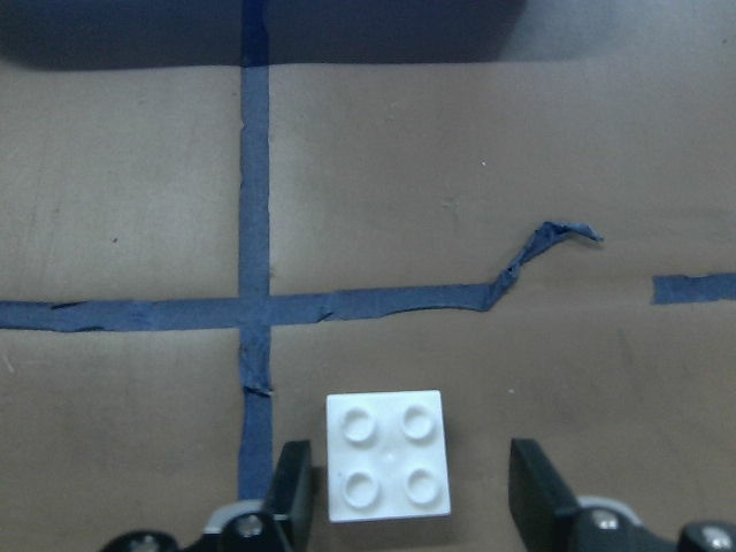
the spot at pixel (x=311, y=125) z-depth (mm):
196
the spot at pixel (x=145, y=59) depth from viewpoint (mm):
201
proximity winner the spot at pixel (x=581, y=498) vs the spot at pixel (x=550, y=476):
spot at pixel (x=550, y=476)
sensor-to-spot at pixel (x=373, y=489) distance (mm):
140
